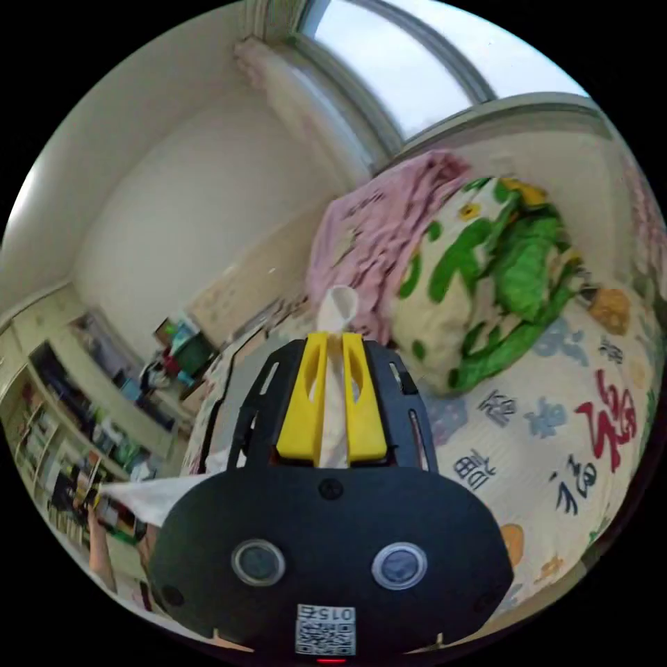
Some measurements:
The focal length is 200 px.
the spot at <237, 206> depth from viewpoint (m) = 1.576
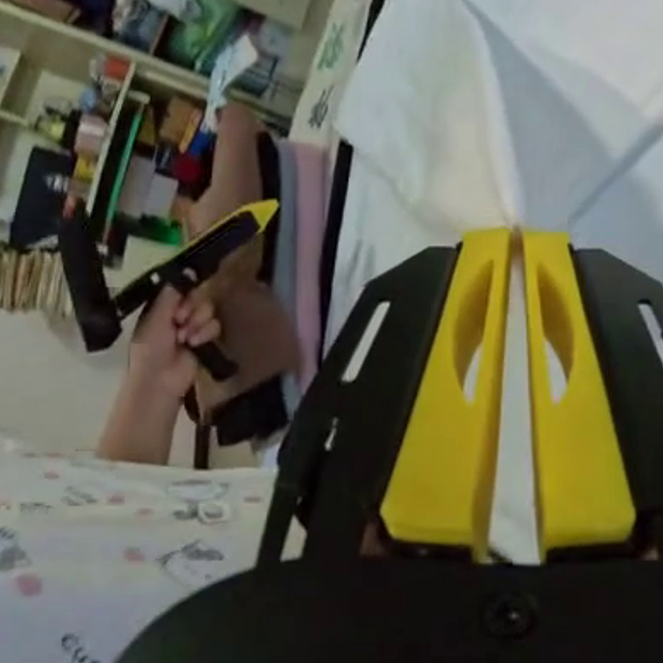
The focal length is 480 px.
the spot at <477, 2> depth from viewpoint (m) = 0.388
